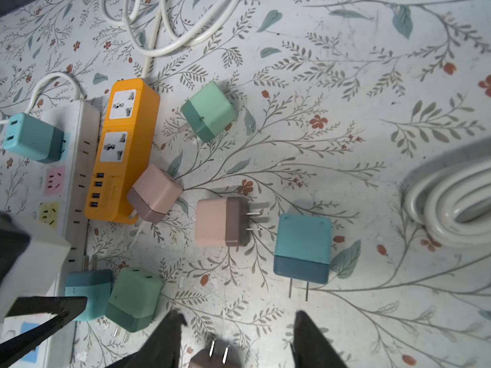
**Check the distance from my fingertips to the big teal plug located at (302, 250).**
0.092 m

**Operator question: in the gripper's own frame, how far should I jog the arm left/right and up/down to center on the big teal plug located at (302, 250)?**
0.048 m to the right / 0.023 m down

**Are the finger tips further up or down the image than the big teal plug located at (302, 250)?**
Down

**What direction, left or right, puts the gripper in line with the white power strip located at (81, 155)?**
Left

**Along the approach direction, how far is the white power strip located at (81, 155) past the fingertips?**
0.213 m

